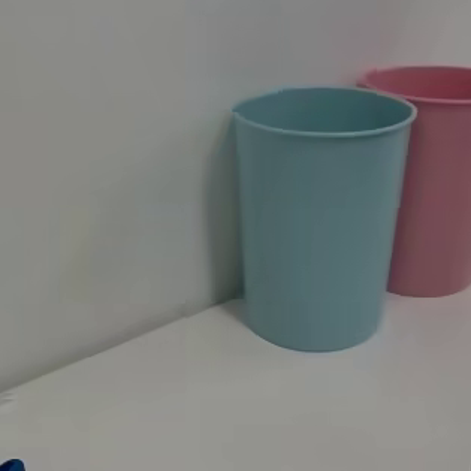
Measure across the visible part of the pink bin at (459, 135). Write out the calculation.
Physical size ≈ 26.4 cm
Edge pixels: (441, 66), (441, 295)
Size in pixels = 295 - 66 = 229 px
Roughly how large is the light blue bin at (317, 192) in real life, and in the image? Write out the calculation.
Physical size ≈ 26.3 cm
Edge pixels: (324, 87), (324, 350)
Size in pixels = 350 - 87 = 263 px
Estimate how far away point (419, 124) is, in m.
0.566
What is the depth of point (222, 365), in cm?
58.1
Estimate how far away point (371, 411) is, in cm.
52.0
